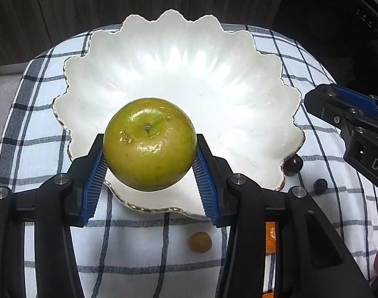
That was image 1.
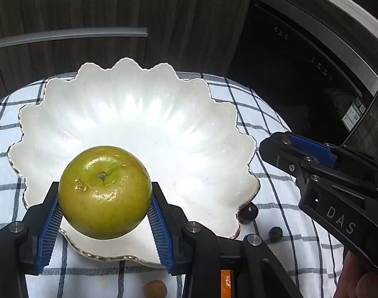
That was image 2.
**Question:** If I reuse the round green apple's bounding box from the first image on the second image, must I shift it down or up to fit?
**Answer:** down

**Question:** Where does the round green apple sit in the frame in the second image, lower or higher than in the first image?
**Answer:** lower

